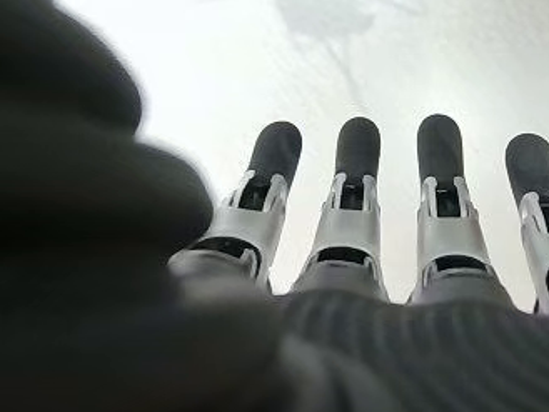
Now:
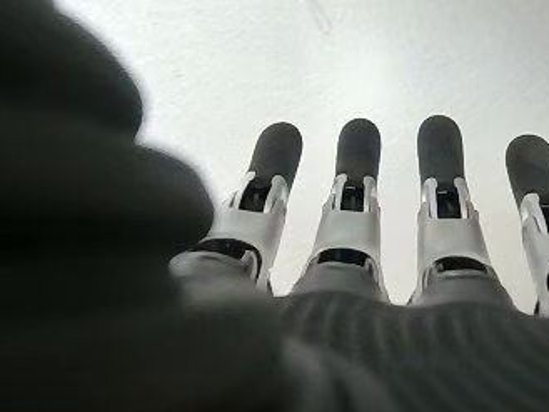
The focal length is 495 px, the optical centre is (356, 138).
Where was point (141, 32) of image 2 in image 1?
[275, 68]
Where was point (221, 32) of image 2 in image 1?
[348, 59]
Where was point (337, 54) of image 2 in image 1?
[461, 66]
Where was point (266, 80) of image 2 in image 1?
[391, 102]
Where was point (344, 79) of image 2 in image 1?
[469, 91]
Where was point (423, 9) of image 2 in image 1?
[545, 9]
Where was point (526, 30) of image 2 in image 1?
out of view
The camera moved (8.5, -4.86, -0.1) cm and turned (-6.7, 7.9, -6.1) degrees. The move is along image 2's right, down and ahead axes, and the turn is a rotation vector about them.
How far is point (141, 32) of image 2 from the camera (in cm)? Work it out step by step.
Match in image 1: (275, 68)
Lens distortion: small
Corrected for the turn = (275, 68) rotated by (6.7, -7.9, 6.1) degrees = (212, -8)
Disparity in x = 212 − 141 = 71 px
Pixels from centre = 212 − 356 = -144 px
Depth = (focal length × move right − pixels from centre × move ahead) ÷ disparity = (495 × 8.5 − (-144) × (-0.1)) ÷ 71 = (4207.5 − 14.4) ÷ 71 = 4193.1 ÷ 71 = 59.1 cm
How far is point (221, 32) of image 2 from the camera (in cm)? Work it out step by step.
Match in image 1: (348, 59)
Lens distortion: small
Corrected for the turn = (348, 59) rotated by (6.7, -7.9, 6.1) degrees = (290, -7)
Disparity in x = 290 − 221 = 69 px
Pixels from centre = 290 − 356 = -66 px
Depth = (focal length × move right − pixels from centre × move ahead) ÷ disparity = (495 × 8.5 − (-66) × (-0.1)) ÷ 69 = (4207.5 − 6.6) ÷ 69 = 4200.9 ÷ 69 = 60.9 cm
